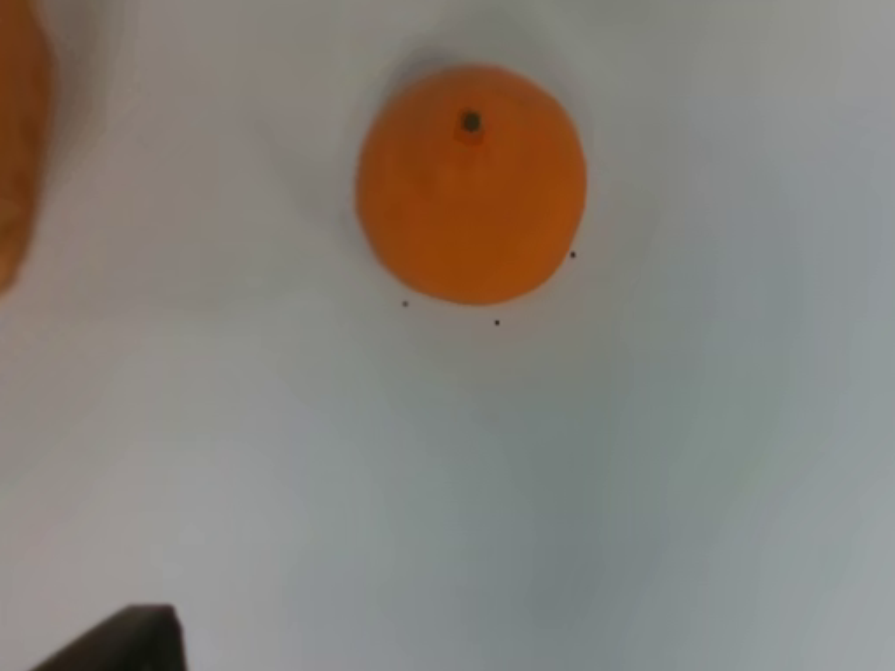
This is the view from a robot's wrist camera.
Could you tell me the width of the orange, in centimetres? 8.0
Along the viewing direction, how far away is the orange, in centimetres? 33.2
